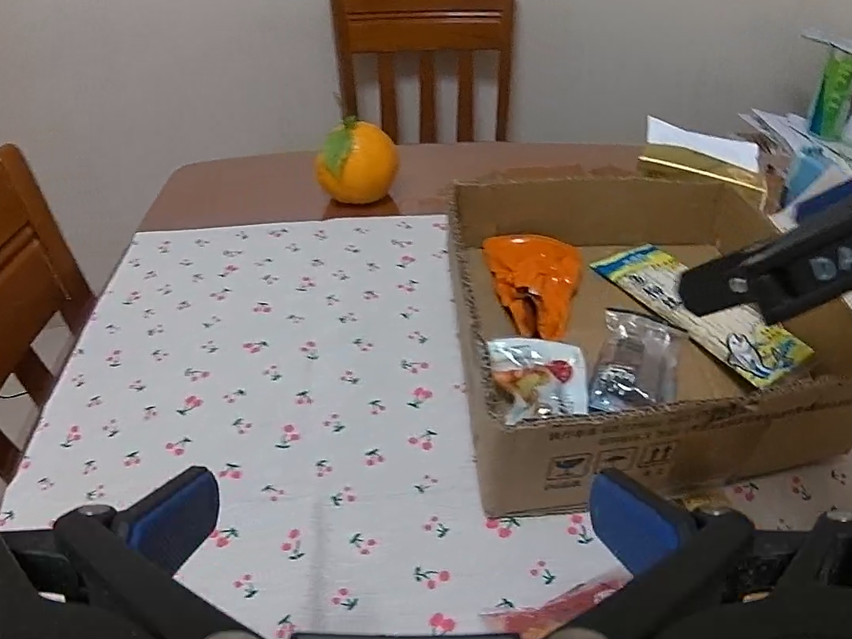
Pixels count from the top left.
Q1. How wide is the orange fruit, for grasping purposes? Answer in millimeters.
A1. My estimate is 77 mm.

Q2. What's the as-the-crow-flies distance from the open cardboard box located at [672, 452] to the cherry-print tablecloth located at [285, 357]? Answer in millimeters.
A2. The distance is about 256 mm.

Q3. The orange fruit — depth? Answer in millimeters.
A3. It's about 528 mm away.

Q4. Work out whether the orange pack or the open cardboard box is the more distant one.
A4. The orange pack lies farther out.

